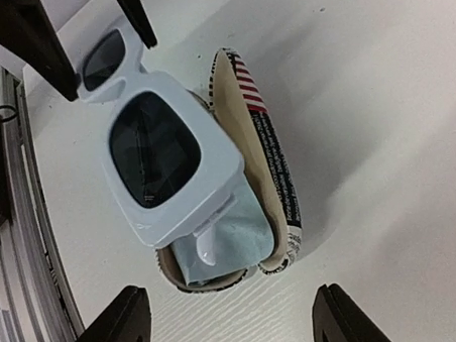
Prompt: how far from the light-blue cloth at (243, 239) are the gripper tips right now
Response: 112 mm.

